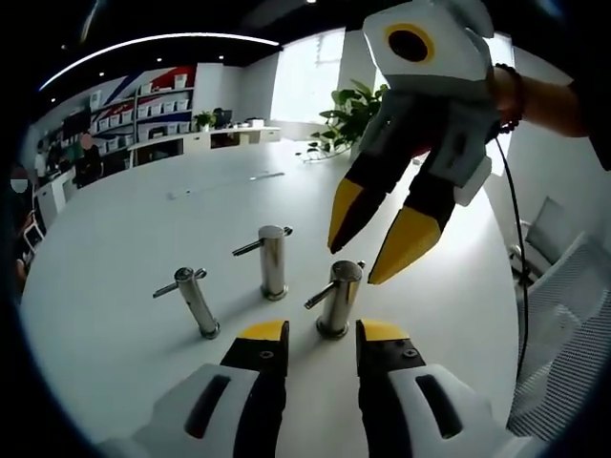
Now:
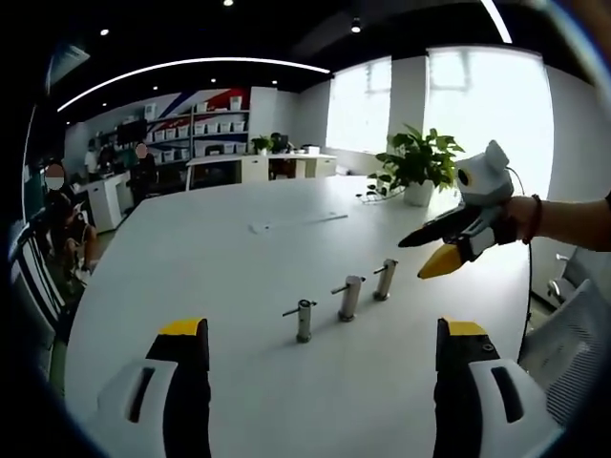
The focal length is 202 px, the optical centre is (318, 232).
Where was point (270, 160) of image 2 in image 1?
[212, 136]
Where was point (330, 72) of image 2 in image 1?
[279, 44]
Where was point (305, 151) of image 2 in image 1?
[249, 124]
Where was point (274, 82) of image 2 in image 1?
[220, 57]
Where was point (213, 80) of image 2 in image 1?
[159, 59]
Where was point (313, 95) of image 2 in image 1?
[260, 69]
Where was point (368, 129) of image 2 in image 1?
[315, 99]
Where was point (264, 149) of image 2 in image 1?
[207, 125]
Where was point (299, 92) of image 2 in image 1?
[245, 66]
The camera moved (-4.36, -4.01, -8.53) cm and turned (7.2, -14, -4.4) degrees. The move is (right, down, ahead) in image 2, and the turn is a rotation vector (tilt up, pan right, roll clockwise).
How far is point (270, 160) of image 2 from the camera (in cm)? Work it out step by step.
Match in image 1: (212, 136)
Lens distortion: too large to triangulate
Depth by eye: about 345.9 cm
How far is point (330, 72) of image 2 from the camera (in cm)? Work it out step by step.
Match in image 1: (279, 44)
Lens distortion: too large to triangulate
Depth by eye: about 346.8 cm
